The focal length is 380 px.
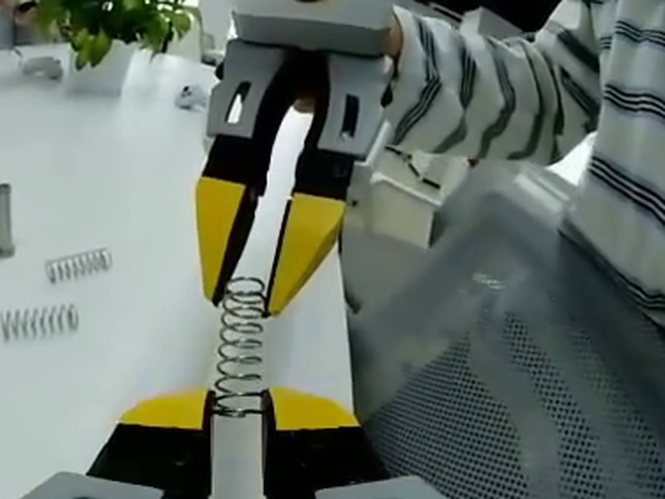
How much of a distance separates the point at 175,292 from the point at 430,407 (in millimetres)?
204

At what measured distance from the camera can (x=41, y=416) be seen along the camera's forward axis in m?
0.135

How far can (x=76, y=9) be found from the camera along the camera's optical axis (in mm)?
474

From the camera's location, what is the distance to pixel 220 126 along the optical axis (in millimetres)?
149

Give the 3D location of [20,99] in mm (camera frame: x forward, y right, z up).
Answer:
(454, -547, 266)

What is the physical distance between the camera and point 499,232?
0.269 m

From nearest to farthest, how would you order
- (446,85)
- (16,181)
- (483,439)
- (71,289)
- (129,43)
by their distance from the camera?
(483,439), (71,289), (446,85), (16,181), (129,43)

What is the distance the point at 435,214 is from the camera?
1339mm

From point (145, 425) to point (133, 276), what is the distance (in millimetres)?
215

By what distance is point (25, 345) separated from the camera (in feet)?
0.525

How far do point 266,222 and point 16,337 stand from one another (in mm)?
300

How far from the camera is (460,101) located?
10.26 inches

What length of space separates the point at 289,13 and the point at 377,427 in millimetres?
263

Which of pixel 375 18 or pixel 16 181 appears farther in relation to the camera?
pixel 16 181

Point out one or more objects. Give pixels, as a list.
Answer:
- spring [244,340]
- mesh chair [536,363]

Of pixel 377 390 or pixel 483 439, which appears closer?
pixel 483 439

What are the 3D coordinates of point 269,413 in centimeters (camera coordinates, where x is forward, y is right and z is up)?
(9.0, -1.4, -4.3)

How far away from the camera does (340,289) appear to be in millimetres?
368
